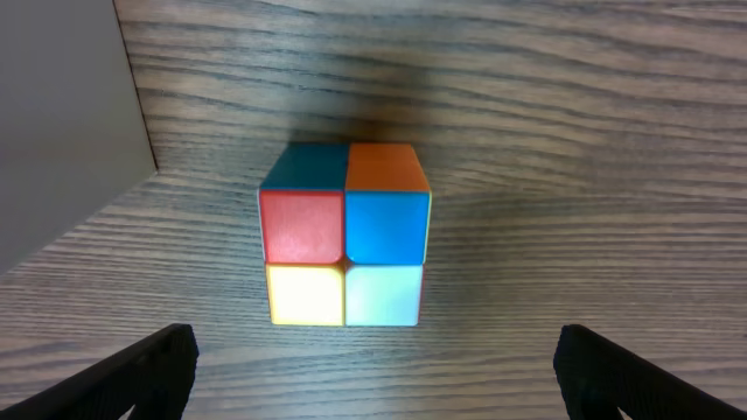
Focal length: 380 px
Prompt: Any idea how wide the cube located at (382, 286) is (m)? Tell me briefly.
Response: Something like 0.024 m.

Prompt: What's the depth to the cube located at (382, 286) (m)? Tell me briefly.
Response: Somewhere near 0.120 m.

